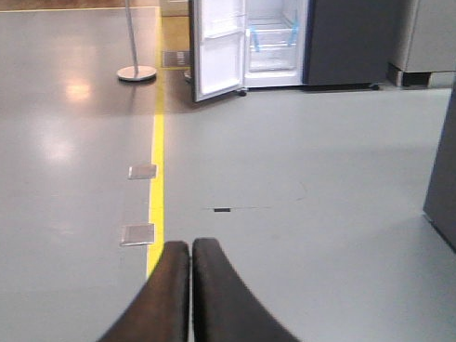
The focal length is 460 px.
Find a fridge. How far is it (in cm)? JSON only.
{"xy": [280, 19], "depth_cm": 300.9}
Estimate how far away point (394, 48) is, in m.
2.803
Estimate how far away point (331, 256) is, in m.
1.456
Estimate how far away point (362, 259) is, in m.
1.437
